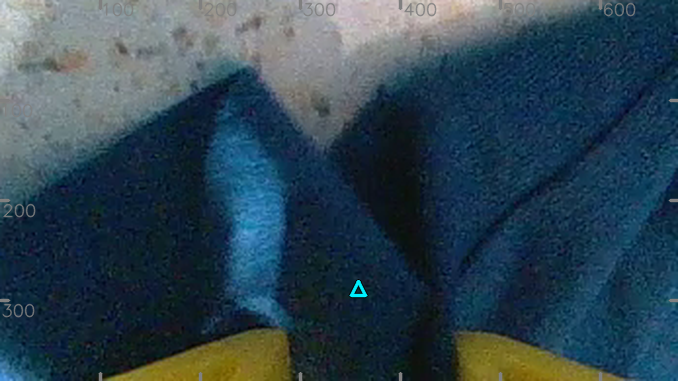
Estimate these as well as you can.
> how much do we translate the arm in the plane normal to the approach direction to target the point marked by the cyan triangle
0.1 centimetres left / 1.0 centimetres up.
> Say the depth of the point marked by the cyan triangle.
9.2 centimetres.
